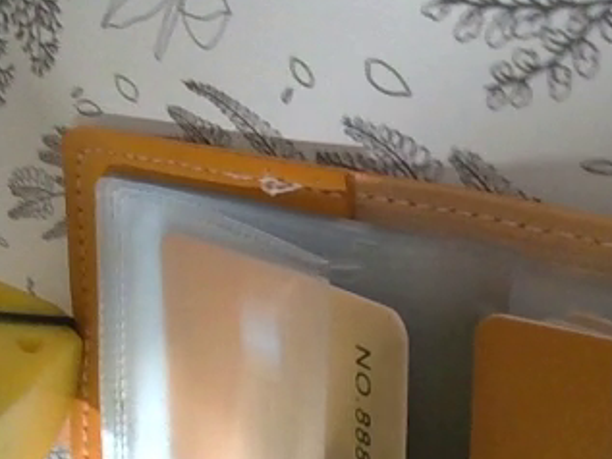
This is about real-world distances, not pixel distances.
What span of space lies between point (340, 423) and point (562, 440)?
0.025 meters

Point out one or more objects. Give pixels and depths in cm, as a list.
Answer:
- white card [278, 359]: 9.9 cm

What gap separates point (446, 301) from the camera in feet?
0.290

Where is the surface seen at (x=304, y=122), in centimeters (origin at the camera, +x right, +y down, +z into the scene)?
(0.0, -1.5, 10.4)

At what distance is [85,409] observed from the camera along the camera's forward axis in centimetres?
14.0

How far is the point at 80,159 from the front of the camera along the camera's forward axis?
0.431 ft

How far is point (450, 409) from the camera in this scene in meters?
0.087

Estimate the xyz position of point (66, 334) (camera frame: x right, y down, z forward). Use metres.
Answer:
(-0.041, 0.018, 0.132)

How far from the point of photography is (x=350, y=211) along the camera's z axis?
10.0cm

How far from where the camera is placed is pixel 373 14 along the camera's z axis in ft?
0.311

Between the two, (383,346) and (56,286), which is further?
(56,286)

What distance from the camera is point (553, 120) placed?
8.4cm

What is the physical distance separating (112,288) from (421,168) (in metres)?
0.059

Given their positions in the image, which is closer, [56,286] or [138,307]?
[138,307]

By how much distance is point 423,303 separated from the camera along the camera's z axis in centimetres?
8.9

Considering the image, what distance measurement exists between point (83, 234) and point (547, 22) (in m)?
0.086

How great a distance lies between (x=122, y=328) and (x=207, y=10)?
5.4 centimetres

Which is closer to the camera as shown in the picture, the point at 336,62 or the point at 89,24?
the point at 336,62
